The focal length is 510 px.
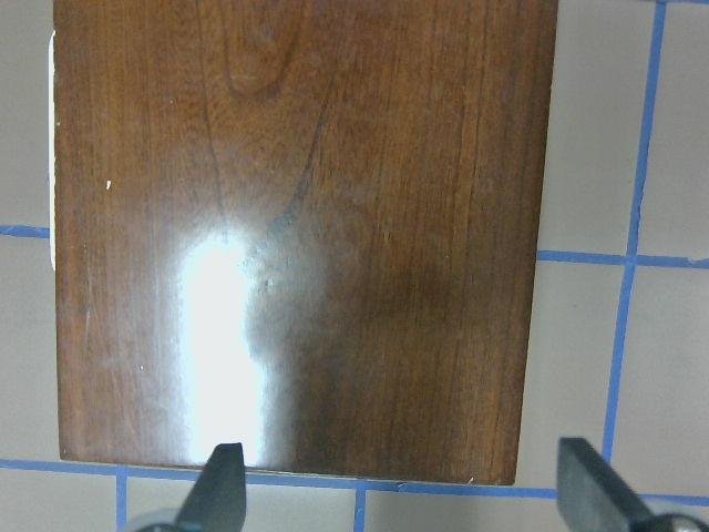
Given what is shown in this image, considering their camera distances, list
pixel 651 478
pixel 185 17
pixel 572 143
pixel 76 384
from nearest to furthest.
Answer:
pixel 185 17, pixel 76 384, pixel 572 143, pixel 651 478

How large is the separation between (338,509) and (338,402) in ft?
0.94

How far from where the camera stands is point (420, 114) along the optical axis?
0.27m

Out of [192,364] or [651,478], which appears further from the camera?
[651,478]

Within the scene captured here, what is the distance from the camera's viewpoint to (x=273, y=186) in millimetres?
272

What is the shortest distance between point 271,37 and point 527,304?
19.4 centimetres

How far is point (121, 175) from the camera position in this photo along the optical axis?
27.2 centimetres

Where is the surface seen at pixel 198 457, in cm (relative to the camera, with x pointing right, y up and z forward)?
(-9.0, -10.7, 29.0)

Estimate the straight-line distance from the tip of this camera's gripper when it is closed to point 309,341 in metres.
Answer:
0.13

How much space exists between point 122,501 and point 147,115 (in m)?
0.42

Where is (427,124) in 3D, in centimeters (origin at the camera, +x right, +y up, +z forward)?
(3.6, 7.5, 26.8)

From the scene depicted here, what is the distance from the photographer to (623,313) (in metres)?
0.50

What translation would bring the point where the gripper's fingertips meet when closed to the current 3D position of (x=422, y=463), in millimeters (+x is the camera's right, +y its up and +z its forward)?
(24, -53, 129)

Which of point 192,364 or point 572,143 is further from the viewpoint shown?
point 572,143

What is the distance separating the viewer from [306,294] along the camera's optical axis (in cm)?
27.9

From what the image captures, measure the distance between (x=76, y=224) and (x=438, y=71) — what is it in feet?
0.68

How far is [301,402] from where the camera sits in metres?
0.29

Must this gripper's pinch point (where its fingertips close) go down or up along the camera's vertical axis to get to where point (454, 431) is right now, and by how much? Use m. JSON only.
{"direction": "down", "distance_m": 0.034}

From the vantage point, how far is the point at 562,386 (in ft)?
1.66

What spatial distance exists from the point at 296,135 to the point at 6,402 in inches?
17.62

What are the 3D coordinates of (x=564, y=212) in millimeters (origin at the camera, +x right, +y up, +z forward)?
(196, 53, 487)

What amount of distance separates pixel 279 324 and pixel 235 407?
0.176ft

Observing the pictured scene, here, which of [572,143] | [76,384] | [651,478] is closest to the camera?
[76,384]

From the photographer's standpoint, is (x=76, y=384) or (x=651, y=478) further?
(x=651, y=478)

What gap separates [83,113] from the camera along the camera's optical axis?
268mm

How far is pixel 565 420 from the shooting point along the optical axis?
51.1 centimetres

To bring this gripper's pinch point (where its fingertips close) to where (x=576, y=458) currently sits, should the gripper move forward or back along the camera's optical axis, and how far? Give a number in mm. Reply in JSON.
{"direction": "back", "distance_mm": 28}
